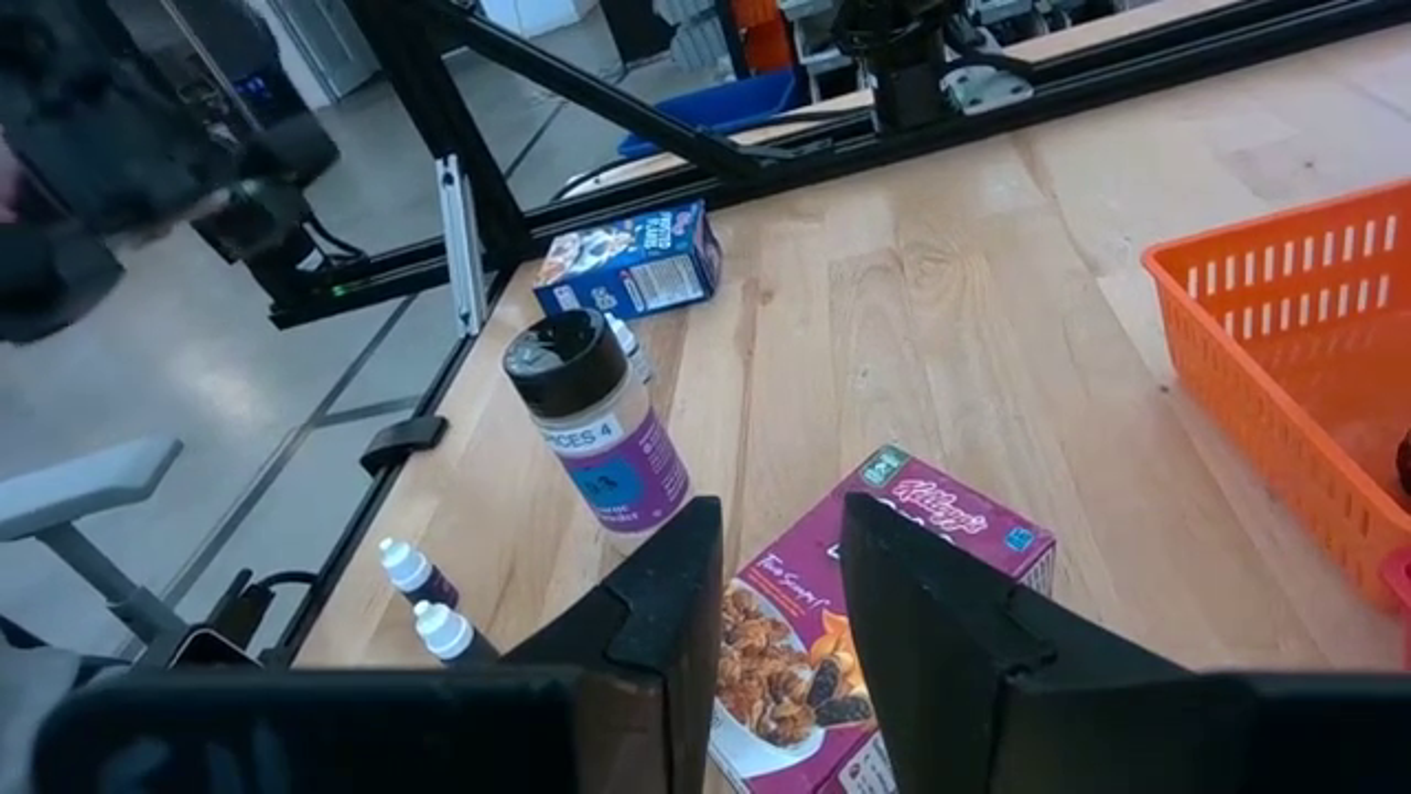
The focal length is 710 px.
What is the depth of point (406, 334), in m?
2.614
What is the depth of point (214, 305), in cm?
357.6
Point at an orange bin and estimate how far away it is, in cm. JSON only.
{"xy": [1286, 285], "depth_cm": 28.7}
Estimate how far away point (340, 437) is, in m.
2.175
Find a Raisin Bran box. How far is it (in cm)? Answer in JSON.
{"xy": [633, 267], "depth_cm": 47.8}
